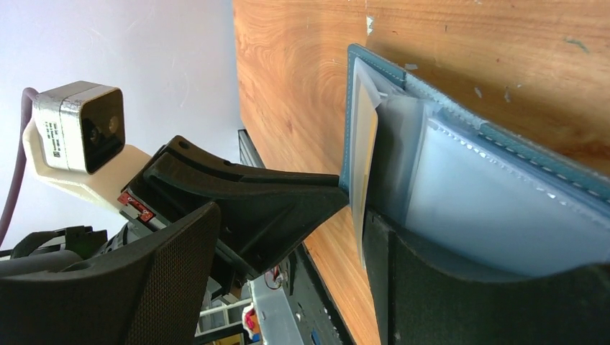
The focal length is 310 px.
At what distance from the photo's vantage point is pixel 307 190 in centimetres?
19.9

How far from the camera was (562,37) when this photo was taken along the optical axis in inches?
3.17

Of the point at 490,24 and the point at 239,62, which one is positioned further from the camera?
the point at 239,62

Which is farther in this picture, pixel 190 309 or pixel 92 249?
pixel 92 249

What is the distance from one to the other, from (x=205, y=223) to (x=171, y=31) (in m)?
0.566

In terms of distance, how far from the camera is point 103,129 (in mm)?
175

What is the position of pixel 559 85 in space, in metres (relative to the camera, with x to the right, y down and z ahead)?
(0.070, -0.023, 0.083)

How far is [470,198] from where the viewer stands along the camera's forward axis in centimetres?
9.2

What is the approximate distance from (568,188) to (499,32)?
54 mm

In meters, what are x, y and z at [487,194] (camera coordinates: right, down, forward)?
(0.052, 0.007, 0.086)

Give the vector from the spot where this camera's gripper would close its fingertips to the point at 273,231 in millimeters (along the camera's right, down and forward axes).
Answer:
(-13, 21, 58)

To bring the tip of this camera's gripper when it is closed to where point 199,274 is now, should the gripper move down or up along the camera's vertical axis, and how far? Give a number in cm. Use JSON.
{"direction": "down", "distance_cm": 2.0}

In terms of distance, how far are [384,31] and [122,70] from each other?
58.1 cm

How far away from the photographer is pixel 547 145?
3.45 inches

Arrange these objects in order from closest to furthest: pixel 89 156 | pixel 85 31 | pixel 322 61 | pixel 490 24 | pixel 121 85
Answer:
pixel 490 24 < pixel 89 156 < pixel 322 61 < pixel 85 31 < pixel 121 85

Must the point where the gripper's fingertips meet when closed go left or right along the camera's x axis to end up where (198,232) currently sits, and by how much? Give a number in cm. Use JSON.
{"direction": "left", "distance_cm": 3.3}

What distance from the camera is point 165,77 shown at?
605 mm

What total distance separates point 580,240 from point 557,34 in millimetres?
54

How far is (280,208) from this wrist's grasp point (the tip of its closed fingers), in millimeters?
52

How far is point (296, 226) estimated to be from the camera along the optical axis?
0.686 ft

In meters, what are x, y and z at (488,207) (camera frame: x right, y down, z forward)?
(0.053, 0.010, 0.087)

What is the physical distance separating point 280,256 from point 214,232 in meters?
0.082

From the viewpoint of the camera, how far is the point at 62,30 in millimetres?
521

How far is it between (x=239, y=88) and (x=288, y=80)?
0.338m

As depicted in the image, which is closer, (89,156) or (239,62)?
(89,156)

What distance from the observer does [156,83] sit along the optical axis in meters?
0.606

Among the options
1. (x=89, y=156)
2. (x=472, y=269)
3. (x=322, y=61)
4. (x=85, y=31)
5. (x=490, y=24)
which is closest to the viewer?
(x=472, y=269)
